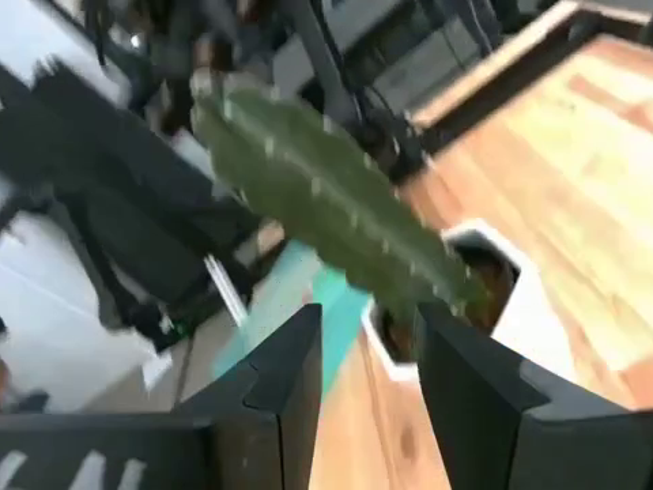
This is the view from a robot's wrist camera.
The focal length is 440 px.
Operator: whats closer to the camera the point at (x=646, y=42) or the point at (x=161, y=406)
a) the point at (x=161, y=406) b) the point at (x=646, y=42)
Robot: b)
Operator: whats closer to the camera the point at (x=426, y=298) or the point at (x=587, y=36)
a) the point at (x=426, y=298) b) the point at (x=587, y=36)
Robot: a)
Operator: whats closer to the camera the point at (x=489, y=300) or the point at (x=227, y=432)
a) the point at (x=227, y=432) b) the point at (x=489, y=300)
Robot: a)
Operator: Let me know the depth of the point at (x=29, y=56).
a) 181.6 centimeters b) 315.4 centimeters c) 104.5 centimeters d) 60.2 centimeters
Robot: b)
